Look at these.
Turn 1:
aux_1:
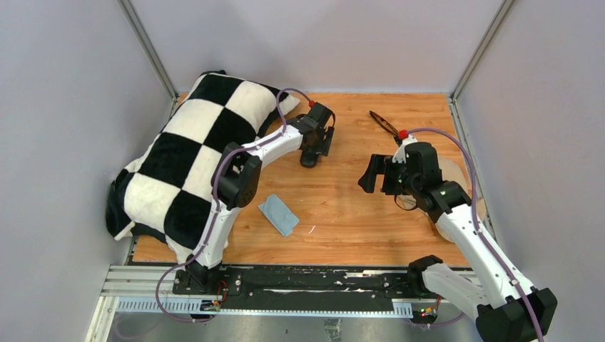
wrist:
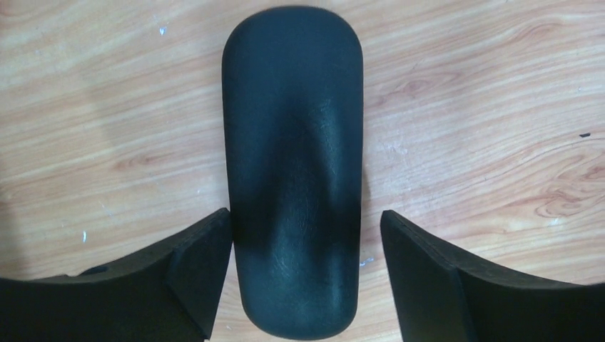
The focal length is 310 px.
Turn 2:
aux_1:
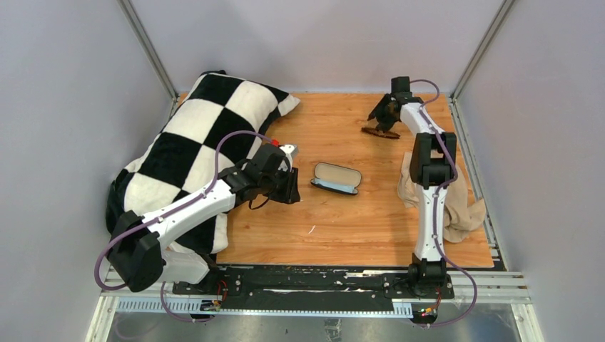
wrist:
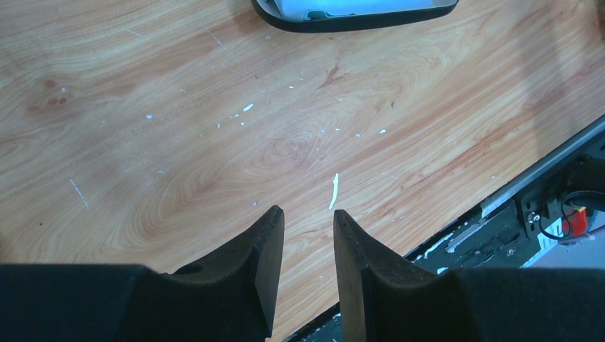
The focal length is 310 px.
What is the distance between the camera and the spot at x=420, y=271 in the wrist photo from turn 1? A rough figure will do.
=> The spot at x=420, y=271 in the wrist photo from turn 1 sits about 96 millimeters away.
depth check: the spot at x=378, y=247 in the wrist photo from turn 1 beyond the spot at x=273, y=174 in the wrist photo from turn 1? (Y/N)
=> Y
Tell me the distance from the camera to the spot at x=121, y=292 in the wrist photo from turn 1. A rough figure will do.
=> I'd estimate 61 millimeters.
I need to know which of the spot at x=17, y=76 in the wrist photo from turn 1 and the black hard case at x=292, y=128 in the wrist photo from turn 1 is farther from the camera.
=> The spot at x=17, y=76 in the wrist photo from turn 1, I'd say.
